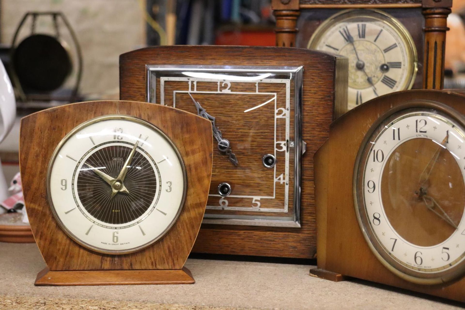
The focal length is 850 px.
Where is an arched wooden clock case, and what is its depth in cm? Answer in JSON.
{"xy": [96, 261], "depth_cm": 80.2}
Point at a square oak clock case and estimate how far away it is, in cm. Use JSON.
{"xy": [250, 135], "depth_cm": 86.8}
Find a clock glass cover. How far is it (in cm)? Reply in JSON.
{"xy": [243, 136], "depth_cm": 86.8}
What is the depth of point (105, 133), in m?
0.80
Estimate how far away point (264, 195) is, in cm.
87.0
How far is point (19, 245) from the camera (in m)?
0.93
